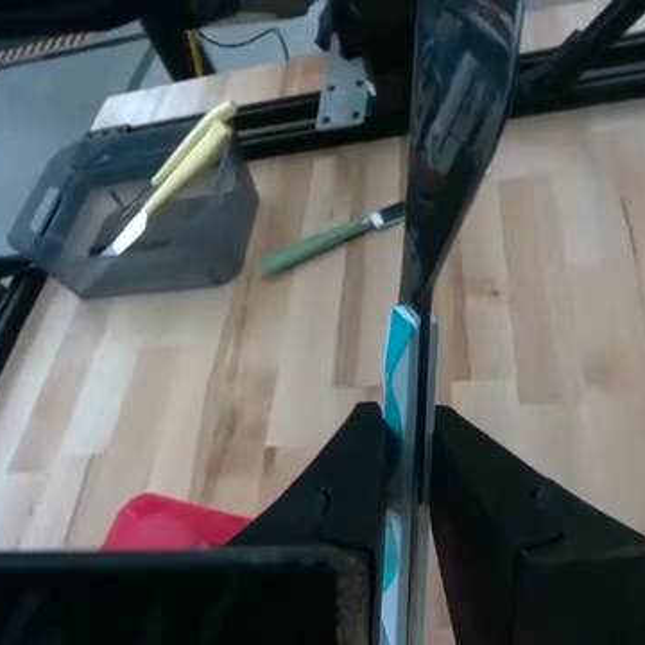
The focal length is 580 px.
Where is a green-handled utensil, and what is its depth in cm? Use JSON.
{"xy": [386, 217], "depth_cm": 51.0}
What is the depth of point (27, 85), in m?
2.953
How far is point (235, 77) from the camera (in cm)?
70.0
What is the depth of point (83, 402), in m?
0.477
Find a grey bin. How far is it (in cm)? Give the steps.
Position in the image: (187, 257)
Endpoints: (15, 224), (257, 197)
Span in pixels = √((257 - 15)² + (224 - 197)²) = 244 px
True span ≈ 21.7 cm
Depth = focal length × true span / span in pixels = 580 × 21.7 / 244 = 51.6 cm
